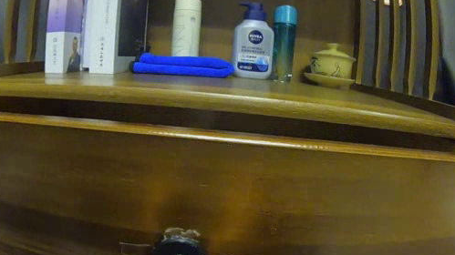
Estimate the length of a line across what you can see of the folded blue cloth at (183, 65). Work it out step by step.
Actual size ≈ 12.8 cm
Edge pixels: (134, 63), (232, 68)
Size in the image = √((232 − 134)² + (68 − 63)²) = 98 px
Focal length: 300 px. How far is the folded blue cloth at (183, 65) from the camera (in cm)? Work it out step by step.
Distance from the camera = focal length × actual size / size in the image = 300 × 12.8 / 98 = 39.2 cm
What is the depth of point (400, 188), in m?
0.116
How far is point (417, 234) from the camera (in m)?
0.124
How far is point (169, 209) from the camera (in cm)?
13.5
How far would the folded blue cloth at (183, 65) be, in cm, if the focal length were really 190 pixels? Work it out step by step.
Distance from the camera = focal length × actual size / size in the image = 190 × 12.8 / 98 = 24.8 cm
